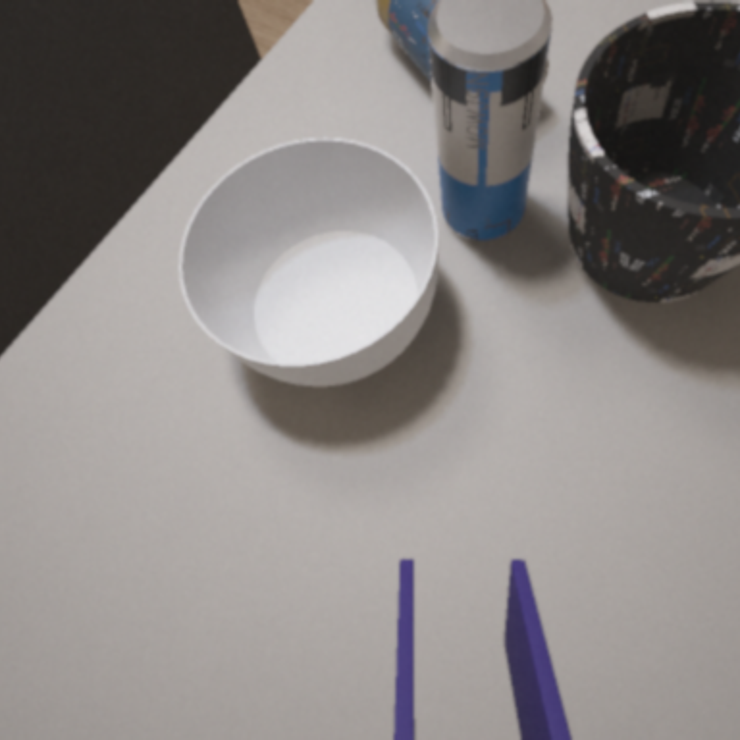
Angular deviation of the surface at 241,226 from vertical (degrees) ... 11
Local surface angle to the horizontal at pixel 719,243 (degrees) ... 84
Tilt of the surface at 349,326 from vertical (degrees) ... 90
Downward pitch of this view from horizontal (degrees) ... 67
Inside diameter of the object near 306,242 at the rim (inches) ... 5.1
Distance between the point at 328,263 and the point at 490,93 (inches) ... 5.9
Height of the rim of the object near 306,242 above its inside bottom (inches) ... 2.6
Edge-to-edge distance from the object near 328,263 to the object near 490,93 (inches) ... 0.8
